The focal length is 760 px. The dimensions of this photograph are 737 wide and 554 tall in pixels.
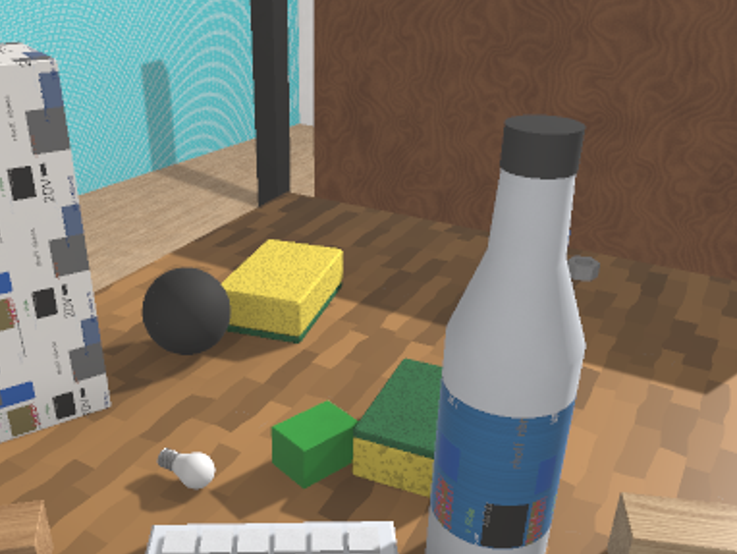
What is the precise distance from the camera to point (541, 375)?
1.033ft

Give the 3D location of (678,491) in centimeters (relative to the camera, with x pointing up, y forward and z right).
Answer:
(-12.7, 45.8, 18.4)

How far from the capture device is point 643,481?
0.47 meters

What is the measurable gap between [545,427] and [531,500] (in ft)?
0.13

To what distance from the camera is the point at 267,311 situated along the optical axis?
1.953 ft

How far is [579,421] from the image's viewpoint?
519mm

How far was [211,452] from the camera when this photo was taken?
0.47 meters

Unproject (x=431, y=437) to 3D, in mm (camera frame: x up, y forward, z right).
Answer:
(-93, 439, 36)

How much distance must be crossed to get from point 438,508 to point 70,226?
27.1 cm

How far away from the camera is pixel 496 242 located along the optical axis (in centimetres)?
31.4

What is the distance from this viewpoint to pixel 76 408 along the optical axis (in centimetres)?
49.7

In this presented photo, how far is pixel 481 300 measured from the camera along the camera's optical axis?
0.32m

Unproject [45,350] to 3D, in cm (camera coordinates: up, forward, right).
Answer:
(-4.6, 46.9, -20.4)

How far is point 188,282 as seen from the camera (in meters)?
0.55
